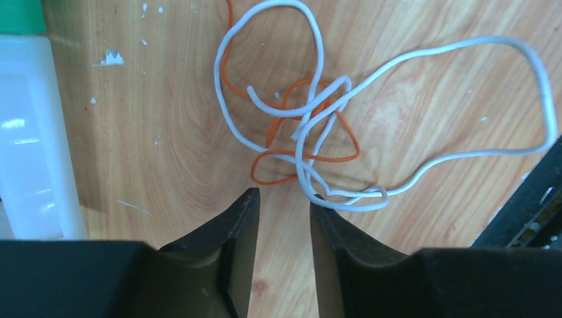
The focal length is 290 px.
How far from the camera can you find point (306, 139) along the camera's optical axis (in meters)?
0.154

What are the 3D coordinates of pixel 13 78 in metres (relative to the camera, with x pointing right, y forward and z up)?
(-0.111, 0.115, 0.034)

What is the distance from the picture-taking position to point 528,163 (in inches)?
5.79

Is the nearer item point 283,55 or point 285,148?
point 283,55

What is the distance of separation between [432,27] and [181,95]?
4.90 inches

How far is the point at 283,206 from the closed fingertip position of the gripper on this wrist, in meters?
0.027

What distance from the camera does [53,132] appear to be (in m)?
0.132

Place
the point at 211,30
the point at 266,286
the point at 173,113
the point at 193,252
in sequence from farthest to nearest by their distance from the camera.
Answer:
the point at 266,286 → the point at 173,113 → the point at 211,30 → the point at 193,252

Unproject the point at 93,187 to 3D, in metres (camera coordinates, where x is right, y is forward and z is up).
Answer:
(-0.125, 0.184, -0.016)

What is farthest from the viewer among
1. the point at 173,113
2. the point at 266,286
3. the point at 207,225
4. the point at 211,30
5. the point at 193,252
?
the point at 266,286

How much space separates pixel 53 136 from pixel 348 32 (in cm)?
14.6

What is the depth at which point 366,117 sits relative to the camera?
0.145 m

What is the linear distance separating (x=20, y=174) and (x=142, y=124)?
0.058 metres

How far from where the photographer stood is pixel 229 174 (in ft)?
0.555

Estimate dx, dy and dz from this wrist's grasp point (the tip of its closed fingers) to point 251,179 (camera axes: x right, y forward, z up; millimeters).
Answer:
(-20, 20, 8)

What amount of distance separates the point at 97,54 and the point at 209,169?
83 millimetres

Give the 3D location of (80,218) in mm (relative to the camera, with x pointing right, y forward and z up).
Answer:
(-119, 164, -33)

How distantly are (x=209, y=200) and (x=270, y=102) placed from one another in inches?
2.96

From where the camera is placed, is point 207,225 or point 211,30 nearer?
point 207,225

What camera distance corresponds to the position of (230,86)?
14.4 cm

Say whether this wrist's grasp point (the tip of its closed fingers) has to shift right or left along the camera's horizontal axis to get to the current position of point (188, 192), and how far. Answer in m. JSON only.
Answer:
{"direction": "left", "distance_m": 0.060}

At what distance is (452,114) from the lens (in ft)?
0.459

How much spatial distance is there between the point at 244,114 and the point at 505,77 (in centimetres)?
12.5

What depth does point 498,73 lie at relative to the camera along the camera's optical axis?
12.9cm

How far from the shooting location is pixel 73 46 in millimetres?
144

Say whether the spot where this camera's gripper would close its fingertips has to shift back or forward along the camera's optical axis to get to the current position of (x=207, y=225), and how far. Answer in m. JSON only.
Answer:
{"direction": "back", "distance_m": 0.053}

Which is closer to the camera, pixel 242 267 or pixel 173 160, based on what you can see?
pixel 242 267
